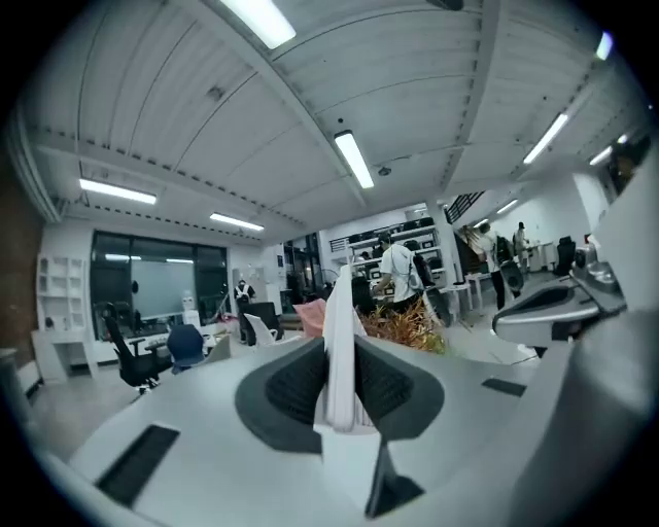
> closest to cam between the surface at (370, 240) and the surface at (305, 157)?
the surface at (305, 157)
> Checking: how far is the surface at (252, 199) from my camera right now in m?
2.61 m
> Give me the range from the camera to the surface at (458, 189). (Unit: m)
2.54 m
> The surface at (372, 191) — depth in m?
3.03 m
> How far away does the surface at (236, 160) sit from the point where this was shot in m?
1.64 m
